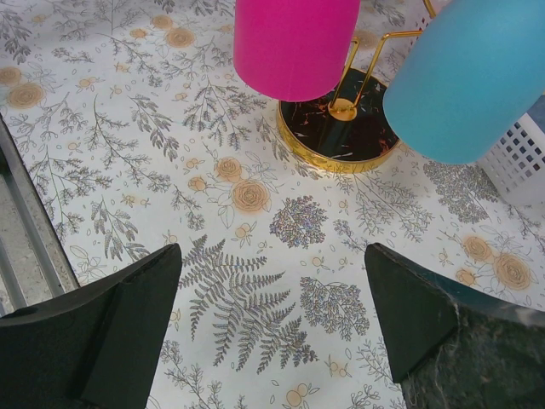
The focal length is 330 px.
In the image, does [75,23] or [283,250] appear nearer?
[283,250]

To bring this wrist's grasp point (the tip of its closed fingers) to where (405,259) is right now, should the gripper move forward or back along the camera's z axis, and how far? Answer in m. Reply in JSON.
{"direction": "back", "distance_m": 0.029}

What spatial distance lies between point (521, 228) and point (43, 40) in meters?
0.63

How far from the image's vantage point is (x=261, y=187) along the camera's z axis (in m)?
0.36

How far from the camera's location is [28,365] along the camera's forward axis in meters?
0.06

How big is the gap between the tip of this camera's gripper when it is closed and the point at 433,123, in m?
0.13

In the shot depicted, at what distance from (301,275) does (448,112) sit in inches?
7.61

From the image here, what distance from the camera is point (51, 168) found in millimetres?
347

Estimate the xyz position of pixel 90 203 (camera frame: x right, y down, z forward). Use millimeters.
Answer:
(-187, -5, 334)

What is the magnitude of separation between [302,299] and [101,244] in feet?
0.65

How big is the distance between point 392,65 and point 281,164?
241mm

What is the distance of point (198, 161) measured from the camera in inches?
14.52

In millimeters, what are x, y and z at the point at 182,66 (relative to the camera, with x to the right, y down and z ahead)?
(-120, -184, 429)

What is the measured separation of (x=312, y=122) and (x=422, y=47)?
0.20m

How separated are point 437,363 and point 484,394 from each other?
0.02 metres

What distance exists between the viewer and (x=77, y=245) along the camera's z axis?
1.032 ft

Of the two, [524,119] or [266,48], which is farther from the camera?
[524,119]

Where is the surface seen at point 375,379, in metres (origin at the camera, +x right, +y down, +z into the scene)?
(0.088, 0.150, 0.290)

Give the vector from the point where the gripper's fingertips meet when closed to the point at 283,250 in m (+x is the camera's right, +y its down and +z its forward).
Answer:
(0.009, 0.023, 0.184)

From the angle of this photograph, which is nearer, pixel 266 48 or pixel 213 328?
pixel 266 48

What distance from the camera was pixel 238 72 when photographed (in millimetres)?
239

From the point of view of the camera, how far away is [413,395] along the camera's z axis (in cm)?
10.0

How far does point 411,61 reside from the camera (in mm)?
200

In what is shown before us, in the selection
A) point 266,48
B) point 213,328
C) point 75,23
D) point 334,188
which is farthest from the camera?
point 75,23

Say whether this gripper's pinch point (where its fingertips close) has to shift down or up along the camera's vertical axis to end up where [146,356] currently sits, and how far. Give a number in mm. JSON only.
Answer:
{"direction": "down", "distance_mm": 30}

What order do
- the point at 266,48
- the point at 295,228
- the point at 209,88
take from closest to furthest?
the point at 266,48, the point at 295,228, the point at 209,88

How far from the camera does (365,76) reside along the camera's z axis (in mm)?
391
